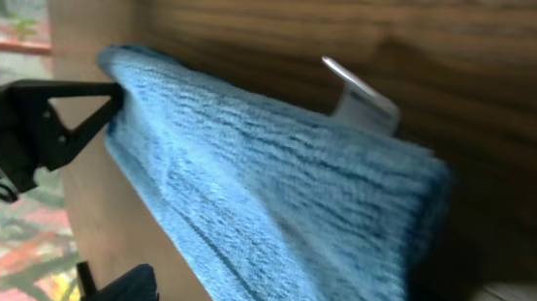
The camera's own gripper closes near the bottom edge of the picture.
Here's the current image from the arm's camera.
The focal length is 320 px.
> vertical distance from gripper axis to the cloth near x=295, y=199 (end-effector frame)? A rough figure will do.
up 0.03 meters
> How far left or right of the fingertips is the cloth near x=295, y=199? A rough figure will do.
right 0.01 meters
